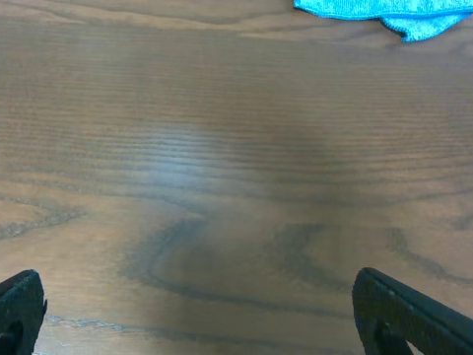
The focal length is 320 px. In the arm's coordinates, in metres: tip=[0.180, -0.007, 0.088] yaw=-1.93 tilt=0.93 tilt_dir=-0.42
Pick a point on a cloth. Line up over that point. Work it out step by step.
Cloth: at (420, 19)
Going straight down, the gripper lands at: (180, 320)
Offset right in the picture ≈ 0.229 m
Offset up in the picture ≈ 0.272 m
Picture right, in the arm's axes = (cos(yaw), sin(yaw)) = (cos(-1.93), sin(-1.93)) = (-0.352, -0.936)
Picture up, in the arm's axes = (-sin(yaw), cos(yaw)) = (0.936, -0.352)
Move = offset right * picture right + offset up * picture up = 0.229 * (-0.352, -0.936) + 0.272 * (0.936, -0.352) = (0.174, -0.310) m
New position = tip + move = (0.180, -0.007) + (0.174, -0.310) = (0.354, -0.317) m
Distance to move = sqrt(0.174^2 + (-0.310)^2) = 0.355 m
Lined up before the move (within 0.02 m)? 0.355 >= 0.02, so no
